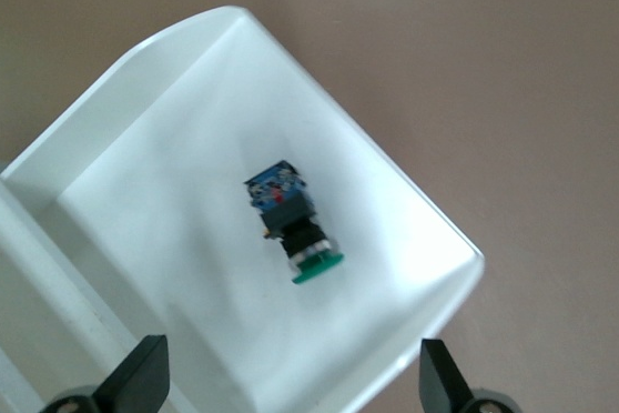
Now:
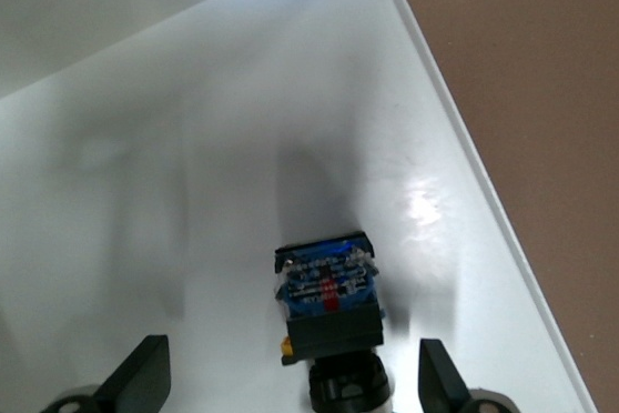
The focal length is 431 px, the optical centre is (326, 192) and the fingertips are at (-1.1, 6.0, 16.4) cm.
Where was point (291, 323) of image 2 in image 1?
[262, 215]
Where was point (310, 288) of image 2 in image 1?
[265, 195]
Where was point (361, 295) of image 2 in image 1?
[292, 189]
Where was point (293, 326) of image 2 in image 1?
[264, 216]
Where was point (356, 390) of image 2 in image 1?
[304, 236]
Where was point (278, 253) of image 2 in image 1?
[246, 184]
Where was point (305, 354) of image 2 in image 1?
[274, 228]
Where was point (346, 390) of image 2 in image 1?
[299, 238]
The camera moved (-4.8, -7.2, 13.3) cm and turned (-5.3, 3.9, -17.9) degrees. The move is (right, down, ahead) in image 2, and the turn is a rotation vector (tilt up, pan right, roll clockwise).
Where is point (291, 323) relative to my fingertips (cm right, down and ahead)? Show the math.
Same point in image 1: (262, 215)
Lens distortion: small
Corrected for the turn = (262, 215) rotated by (5.3, -3.9, 17.9) degrees = (234, 150)
Parallax in y = 150 - 323 = -173 px
Pixels from centre = 150 - 192 = -42 px
Depth = (focal length · move down - pixels from centre · move ahead) / parallax = (431 · (-7.2) - (-42) · 13.3) / (-173) = (-3103.2 - (-558.6)) / (-173) = -2544.6 / (-173) = 14.7 cm
Right of the camera = (x - centre x) · depth / focal length = (291 - 326) · 14.7 / 431 = -1.2 cm
Down from the camera = (y - centre y) · depth / focal length = (323 - 192) · 14.7 / 431 = 4.5 cm
From the fingertips = (right, down, depth) - fingertips = (-1.2, 4.5, 14.7) - (-1.1, 6.0, 16.4) = (-0.1, -1.5, -1.7) cm
Between the fingers? maybe
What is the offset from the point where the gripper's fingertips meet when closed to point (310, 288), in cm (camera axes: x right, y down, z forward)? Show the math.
Same point in image 1: (265, 195)
Lens distortion: small
Corrected for the turn = (265, 195) rotated by (5.3, -3.9, 17.9) degrees = (243, 132)
Parallax in y = 132 - 288 = -156 px
Pixels from centre = 132 - 192 = -60 px
Depth = (focal length · move down - pixels from centre · move ahead) / parallax = (431 · (-7.2) - (-60) · 13.3) / (-156) = (-3103.2 - (-798)) / (-156) = -2305.2 / (-156) = 14.8 cm
Right of the camera = (x - centre x) · depth / focal length = (310 - 326) · 14.8 / 431 = -0.5 cm
Down from the camera = (y - centre y) · depth / focal length = (288 - 192) · 14.8 / 431 = 3.3 cm
From the fingertips = (right, down, depth) - fingertips = (-0.5, 3.3, 14.8) - (-1.1, 6.0, 16.4) = (0.6, -2.7, -1.6) cm
Between the fingers? no
